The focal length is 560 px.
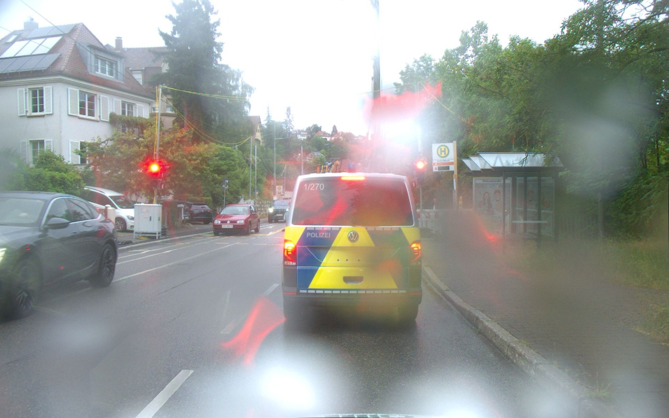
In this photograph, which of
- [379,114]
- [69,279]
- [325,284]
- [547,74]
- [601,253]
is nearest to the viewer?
[325,284]

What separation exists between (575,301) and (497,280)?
2339mm

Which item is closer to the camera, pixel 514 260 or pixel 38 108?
pixel 514 260

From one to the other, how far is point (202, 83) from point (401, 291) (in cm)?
4095

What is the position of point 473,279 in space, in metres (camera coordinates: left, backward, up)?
(-2.59, -10.95, -1.37)

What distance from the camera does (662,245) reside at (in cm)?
1409

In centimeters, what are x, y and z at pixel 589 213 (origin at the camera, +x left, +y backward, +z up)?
(-1006, -2270, -31)

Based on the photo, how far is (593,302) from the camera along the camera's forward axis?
8.51m

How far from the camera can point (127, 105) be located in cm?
3938

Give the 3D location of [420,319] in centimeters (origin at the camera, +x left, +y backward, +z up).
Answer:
(-109, -758, -147)

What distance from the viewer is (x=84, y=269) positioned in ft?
30.6

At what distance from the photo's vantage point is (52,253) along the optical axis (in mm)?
8262

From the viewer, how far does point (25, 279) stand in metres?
7.50

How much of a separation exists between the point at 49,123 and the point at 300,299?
3236cm

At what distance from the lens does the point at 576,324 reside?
6.62 meters

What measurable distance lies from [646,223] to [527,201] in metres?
4.84

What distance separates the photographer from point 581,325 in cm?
660

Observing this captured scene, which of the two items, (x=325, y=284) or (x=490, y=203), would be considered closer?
(x=325, y=284)

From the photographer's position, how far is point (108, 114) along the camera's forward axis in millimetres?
37209

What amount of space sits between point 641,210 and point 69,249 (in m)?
15.7

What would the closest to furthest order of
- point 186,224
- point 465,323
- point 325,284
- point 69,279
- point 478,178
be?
point 325,284
point 465,323
point 69,279
point 478,178
point 186,224

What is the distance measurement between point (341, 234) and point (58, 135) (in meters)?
31.8

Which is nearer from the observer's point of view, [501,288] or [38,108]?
[501,288]
